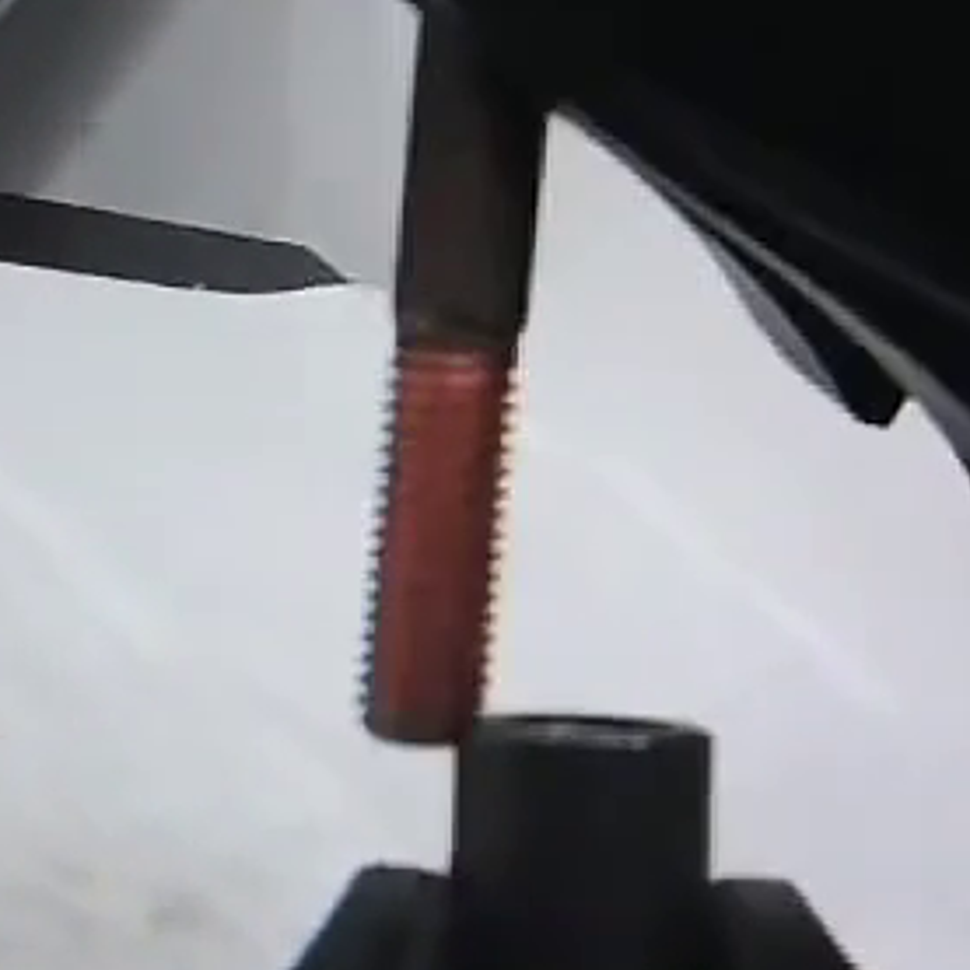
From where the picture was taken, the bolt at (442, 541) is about 10.8 cm away.
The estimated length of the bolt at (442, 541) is 4.2 cm.
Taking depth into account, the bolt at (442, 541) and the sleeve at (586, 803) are 1.9 cm apart.
